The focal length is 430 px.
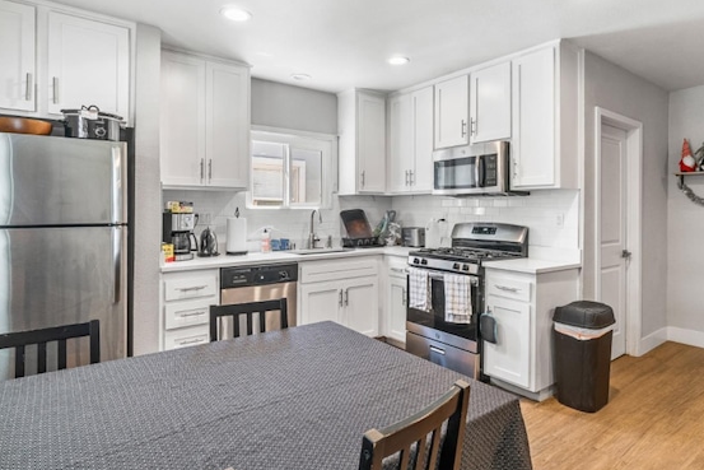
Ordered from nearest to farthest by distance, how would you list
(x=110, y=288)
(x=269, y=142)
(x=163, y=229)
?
(x=110, y=288)
(x=163, y=229)
(x=269, y=142)

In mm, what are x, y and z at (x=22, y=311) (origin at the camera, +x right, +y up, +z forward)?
(-1720, -397, 2348)

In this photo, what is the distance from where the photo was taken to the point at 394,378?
1413mm

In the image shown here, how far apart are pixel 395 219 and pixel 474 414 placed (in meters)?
3.73

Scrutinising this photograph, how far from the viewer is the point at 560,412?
2827mm

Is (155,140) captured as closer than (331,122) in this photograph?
Yes

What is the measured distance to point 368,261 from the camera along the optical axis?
13.2 feet

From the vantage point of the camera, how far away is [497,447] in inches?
46.8

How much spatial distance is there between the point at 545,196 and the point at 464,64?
1277mm

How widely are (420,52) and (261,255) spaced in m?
2.06

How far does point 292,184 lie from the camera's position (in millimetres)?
4308

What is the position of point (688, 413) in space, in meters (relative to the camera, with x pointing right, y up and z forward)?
(2.18, -1.15, 2.77)

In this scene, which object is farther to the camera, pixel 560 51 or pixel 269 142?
pixel 269 142

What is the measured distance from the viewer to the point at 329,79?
13.2 ft

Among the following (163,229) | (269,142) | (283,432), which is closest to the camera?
(283,432)

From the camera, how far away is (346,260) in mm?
3881

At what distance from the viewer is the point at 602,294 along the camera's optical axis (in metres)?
3.55

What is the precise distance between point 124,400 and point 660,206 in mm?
4709

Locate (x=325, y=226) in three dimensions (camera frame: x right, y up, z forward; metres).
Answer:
(-0.27, 0.09, 4.49)

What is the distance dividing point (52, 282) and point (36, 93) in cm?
110

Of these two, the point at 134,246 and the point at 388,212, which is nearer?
the point at 134,246

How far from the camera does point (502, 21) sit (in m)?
2.70

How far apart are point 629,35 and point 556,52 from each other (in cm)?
47
